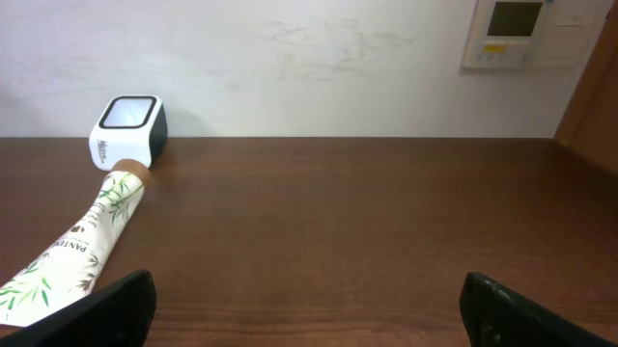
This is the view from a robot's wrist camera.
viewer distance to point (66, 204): 41.4 centimeters
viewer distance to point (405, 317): 28.0 centimeters
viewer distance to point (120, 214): 35.3 centimeters
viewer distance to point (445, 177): 50.8 centimeters
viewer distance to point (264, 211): 41.2 centimeters
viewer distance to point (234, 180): 48.1 centimeters
